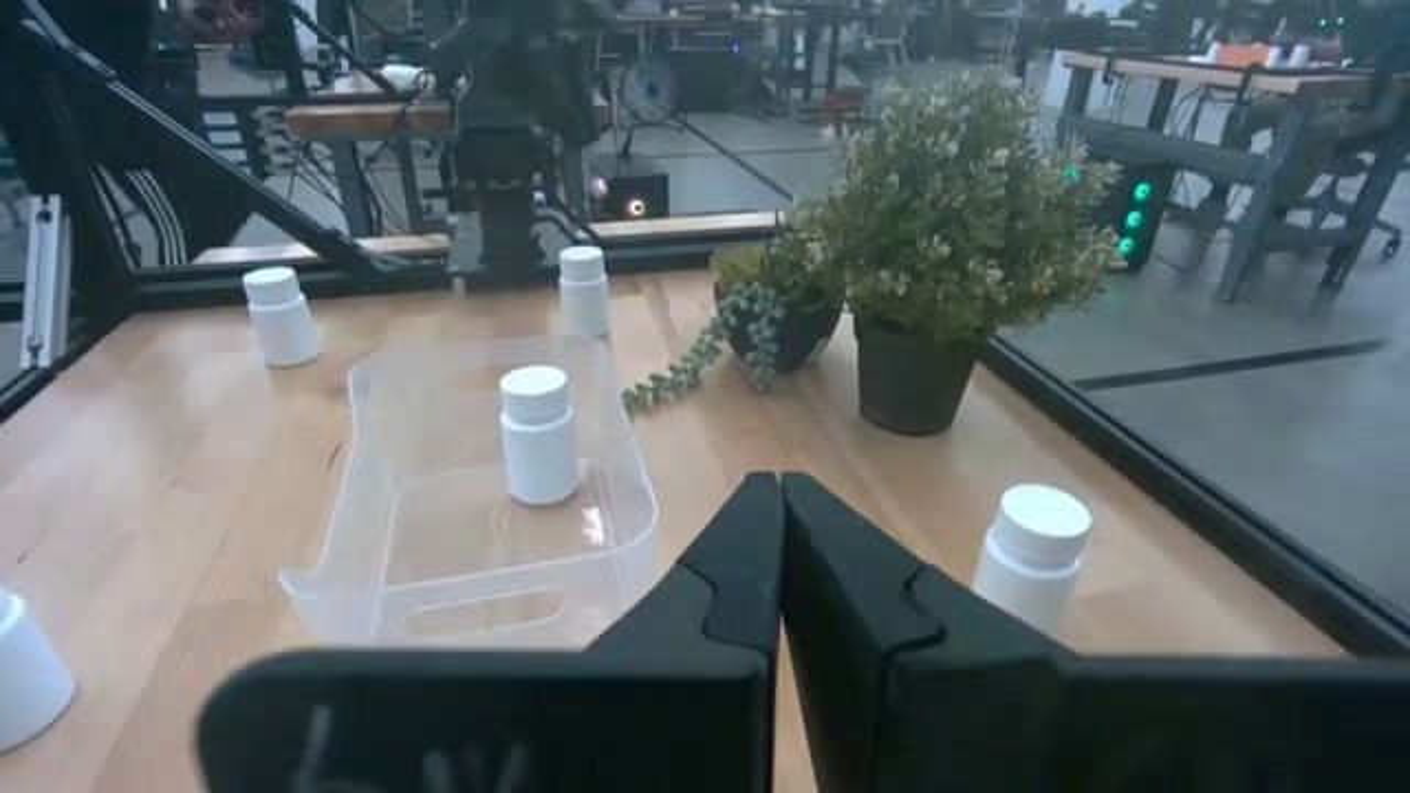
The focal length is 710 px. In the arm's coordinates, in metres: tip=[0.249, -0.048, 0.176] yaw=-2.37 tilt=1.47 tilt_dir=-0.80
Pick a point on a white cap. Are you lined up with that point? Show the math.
White cap: at (1040, 529)
Spot straight below the gripper: below the image
Offset right in the image ≈ 0.127 m
Offset up in the image ≈ 0.142 m
Image right, in the arm's axes = (cos(yaw), sin(yaw)) = (cos(-2.37), sin(-2.37)) = (-0.717, -0.697)
Image up, in the arm's axes = (-sin(yaw), cos(yaw)) = (0.697, -0.717)
Move = offset right × image right + offset up × image up = 0.127 × (-0.717, -0.697) + 0.142 × (0.697, -0.717) = (0.008, -0.190) m
Goal = tip + move = (0.249, -0.048) + (0.008, -0.190) = (0.257, -0.238) m
Length of the move = √(0.008² + (-0.190)²) = 0.190 m
Lined up (within 0.02 m)? 0.190 ≥ 0.02, so no
